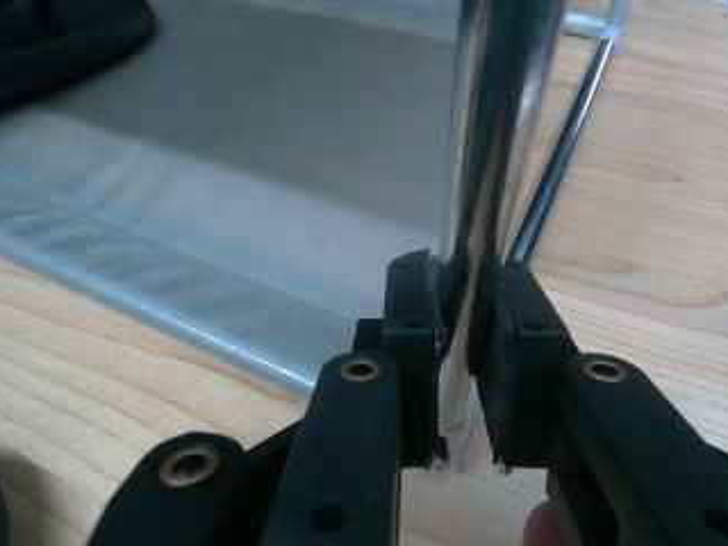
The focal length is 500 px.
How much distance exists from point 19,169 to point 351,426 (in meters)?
0.233

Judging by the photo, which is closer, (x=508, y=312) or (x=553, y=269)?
(x=508, y=312)

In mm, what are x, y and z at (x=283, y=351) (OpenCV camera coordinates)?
(-25, 25, 161)

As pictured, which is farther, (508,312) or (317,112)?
(317,112)

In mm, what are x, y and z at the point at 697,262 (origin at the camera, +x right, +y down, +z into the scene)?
(126, -4, 176)

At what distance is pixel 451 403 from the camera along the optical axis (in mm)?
92

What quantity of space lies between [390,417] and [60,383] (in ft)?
0.470

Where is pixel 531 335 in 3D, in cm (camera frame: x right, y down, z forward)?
(2.5, 0.9, 7.3)

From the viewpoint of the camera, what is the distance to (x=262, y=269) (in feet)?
0.605

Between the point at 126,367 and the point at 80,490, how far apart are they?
0.124ft

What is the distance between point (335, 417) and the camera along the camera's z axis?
63 mm

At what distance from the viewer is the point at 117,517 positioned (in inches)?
2.04

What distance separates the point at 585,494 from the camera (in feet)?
0.215

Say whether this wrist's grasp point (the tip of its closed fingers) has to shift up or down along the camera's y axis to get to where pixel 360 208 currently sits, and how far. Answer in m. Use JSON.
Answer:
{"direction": "up", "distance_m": 0.033}

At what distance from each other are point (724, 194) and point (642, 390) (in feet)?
0.605

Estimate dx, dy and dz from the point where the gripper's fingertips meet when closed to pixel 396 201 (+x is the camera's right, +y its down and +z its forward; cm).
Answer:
(-0.4, -3.6, 9.1)

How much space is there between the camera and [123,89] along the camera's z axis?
0.267m

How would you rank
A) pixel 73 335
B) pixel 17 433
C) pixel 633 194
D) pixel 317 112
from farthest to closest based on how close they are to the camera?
pixel 317 112
pixel 633 194
pixel 73 335
pixel 17 433

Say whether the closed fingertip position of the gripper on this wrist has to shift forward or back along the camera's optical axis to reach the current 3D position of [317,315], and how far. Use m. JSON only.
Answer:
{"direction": "forward", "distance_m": 0.059}

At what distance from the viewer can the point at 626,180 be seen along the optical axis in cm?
20.7

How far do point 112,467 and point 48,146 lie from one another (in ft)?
0.536

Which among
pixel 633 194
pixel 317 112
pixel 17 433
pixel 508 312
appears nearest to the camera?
pixel 508 312

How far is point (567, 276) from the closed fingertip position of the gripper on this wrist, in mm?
86

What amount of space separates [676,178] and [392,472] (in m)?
0.213

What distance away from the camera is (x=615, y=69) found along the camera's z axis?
264mm

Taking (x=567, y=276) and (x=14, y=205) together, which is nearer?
(x=567, y=276)

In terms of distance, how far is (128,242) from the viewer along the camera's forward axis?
197mm
